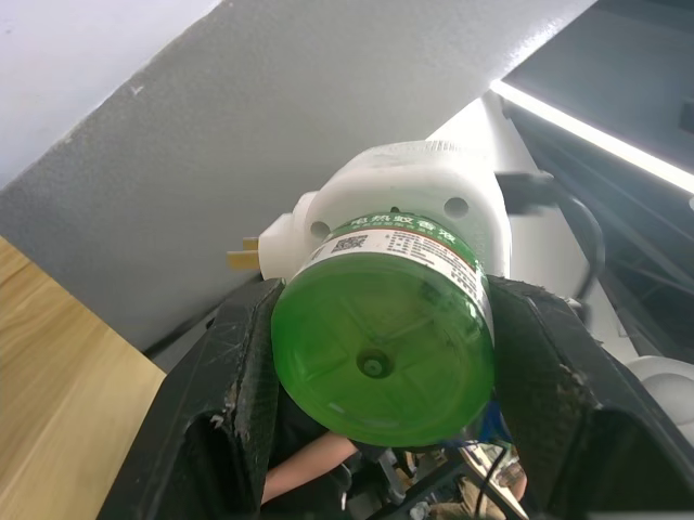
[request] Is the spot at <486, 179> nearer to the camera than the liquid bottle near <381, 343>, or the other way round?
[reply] liquid bottle near <381, 343>
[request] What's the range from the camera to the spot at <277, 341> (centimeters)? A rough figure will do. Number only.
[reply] 9
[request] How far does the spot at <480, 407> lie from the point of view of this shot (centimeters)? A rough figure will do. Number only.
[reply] 9
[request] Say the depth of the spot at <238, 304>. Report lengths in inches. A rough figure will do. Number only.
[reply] 3
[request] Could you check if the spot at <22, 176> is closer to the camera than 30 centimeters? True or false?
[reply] False
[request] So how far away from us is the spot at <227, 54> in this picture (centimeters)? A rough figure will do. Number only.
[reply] 67
